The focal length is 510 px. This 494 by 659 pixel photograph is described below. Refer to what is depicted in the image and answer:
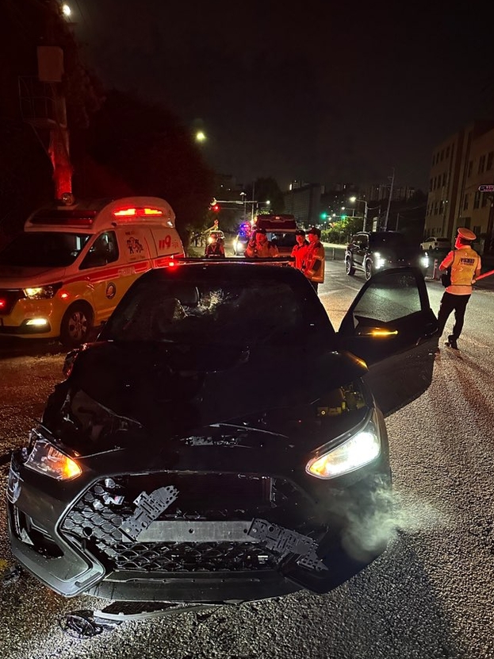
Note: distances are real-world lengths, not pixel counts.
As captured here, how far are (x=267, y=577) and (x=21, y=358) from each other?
6.57 meters

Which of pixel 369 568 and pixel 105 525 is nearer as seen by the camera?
pixel 105 525

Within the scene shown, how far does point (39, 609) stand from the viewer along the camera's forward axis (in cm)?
248

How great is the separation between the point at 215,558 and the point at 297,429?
680 mm

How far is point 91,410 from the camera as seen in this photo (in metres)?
2.67

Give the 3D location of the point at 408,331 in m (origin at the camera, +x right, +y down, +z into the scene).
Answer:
(1.24, 0.02, 3.94)

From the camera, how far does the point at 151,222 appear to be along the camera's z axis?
10.2 meters

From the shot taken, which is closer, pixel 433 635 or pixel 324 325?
pixel 433 635

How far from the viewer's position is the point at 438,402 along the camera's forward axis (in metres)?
5.82

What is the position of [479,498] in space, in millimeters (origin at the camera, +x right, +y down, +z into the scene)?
(1670, 1213, 3673)

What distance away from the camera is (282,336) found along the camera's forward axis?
12.3 ft

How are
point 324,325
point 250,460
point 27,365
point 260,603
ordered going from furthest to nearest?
point 27,365
point 324,325
point 260,603
point 250,460

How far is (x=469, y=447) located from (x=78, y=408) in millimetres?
3509

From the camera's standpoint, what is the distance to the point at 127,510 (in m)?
2.24

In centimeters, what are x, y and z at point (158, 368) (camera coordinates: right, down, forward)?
(-53, 23, 308)

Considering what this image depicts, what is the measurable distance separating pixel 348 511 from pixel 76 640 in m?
1.37

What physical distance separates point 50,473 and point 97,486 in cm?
22

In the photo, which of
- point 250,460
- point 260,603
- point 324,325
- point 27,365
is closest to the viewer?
point 250,460

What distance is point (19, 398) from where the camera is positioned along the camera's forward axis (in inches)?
226

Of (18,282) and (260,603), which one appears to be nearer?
(260,603)

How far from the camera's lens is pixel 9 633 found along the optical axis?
2323 millimetres

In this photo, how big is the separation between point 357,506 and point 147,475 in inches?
37.4

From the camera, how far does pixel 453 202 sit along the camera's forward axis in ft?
214
